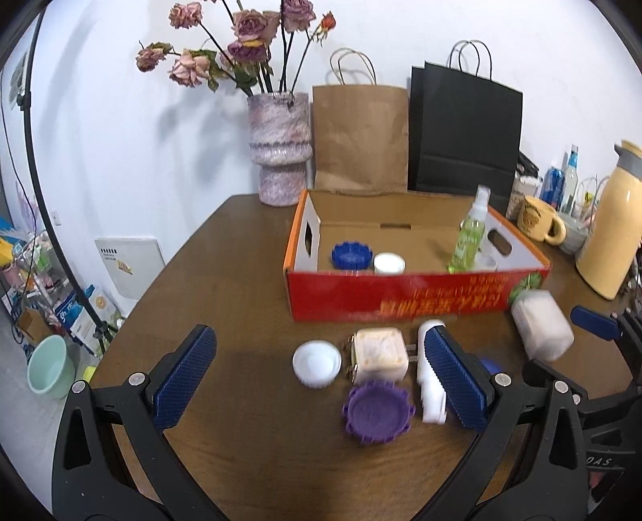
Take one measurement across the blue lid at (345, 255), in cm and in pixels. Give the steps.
True size ≈ 5.3 cm
Edges: (331, 255), (372, 255)
Apparent size = 372 − 331 = 41 px
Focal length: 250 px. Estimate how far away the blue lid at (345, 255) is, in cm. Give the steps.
Depth = focal length × true size ÷ apparent size = 250 × 5.3 ÷ 41 = 32.3 cm
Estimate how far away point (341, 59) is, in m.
0.421
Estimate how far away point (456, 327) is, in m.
0.235
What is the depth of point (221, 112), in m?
0.502
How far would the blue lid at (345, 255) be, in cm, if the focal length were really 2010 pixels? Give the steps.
Depth = focal length × true size ÷ apparent size = 2010 × 5.3 ÷ 41 = 259.8 cm
